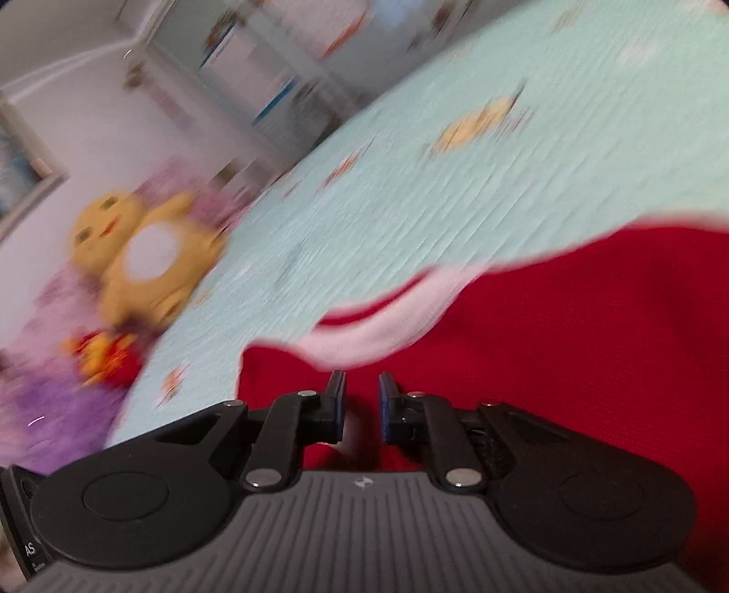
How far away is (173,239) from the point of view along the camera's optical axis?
3.442 ft

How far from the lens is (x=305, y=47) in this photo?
1.607 m

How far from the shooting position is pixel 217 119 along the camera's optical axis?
78.05 inches

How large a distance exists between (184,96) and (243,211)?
44.21 inches

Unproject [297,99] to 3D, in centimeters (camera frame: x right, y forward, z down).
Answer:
(-44.8, 187.9, -127.2)

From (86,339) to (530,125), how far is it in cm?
136.1

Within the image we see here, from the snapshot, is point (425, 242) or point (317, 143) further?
point (317, 143)

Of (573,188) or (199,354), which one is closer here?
(573,188)

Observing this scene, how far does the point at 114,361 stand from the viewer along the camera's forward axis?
33.72 inches

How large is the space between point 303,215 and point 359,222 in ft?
0.819

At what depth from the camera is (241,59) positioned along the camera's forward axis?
169.3 cm

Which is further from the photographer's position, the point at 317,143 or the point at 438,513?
the point at 317,143

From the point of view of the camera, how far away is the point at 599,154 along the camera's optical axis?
15.9 cm

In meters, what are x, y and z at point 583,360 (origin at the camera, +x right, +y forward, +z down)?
(0.069, 0.092, 0.020)

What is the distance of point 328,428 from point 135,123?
7.319 ft

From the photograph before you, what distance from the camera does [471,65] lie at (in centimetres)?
51.5

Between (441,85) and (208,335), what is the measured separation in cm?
62.7

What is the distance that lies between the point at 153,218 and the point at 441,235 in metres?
1.225

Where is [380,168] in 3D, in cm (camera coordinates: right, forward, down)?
(1.8, 44.2, -17.8)

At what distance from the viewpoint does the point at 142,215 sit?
1058 millimetres

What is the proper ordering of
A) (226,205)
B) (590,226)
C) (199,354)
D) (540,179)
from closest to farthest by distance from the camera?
1. (590,226)
2. (540,179)
3. (199,354)
4. (226,205)

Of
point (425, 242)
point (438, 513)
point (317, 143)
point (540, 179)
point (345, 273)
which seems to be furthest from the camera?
point (317, 143)

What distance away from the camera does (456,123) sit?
35.9 centimetres
